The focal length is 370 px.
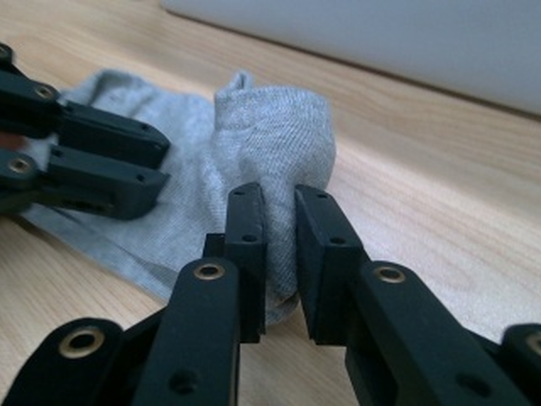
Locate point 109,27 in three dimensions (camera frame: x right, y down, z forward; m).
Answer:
(-0.110, -0.119, 0.242)

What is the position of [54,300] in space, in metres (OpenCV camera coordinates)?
(-0.080, 0.036, 0.130)

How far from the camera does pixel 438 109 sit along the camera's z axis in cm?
15.8

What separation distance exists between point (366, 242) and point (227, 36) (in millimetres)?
152

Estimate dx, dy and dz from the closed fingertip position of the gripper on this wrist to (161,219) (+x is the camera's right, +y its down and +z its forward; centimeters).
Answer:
(-4.1, -0.1, 1.8)

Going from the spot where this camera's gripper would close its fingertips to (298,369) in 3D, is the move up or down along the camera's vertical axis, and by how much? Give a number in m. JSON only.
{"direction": "down", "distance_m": 0.042}

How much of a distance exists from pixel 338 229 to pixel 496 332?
2.55 inches

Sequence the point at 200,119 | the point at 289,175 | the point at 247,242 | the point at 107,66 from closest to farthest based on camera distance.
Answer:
1. the point at 247,242
2. the point at 289,175
3. the point at 200,119
4. the point at 107,66

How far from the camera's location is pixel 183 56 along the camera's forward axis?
20.8cm

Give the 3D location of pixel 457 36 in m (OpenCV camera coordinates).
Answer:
(0.068, -0.061, 0.138)

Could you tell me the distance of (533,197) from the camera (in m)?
0.129

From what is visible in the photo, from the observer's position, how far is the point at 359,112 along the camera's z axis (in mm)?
163

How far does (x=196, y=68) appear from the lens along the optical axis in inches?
7.86

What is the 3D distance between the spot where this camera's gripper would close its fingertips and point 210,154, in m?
0.030

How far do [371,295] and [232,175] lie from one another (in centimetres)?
5.3

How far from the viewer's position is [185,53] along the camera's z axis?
0.210 m

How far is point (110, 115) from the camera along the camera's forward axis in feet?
0.411

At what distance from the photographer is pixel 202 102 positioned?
175 mm

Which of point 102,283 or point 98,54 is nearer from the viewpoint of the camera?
point 102,283

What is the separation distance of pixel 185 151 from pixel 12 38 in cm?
21.3

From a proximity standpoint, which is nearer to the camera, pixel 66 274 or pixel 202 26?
pixel 66 274

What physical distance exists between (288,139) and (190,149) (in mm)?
64

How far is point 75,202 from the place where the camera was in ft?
0.356

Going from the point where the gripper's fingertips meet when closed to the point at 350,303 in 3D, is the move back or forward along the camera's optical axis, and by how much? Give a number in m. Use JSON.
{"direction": "back", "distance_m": 0.039}

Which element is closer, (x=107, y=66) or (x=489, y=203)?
(x=489, y=203)

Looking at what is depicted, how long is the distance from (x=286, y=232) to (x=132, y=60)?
17.6cm

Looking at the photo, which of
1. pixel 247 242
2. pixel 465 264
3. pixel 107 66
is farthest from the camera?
pixel 107 66
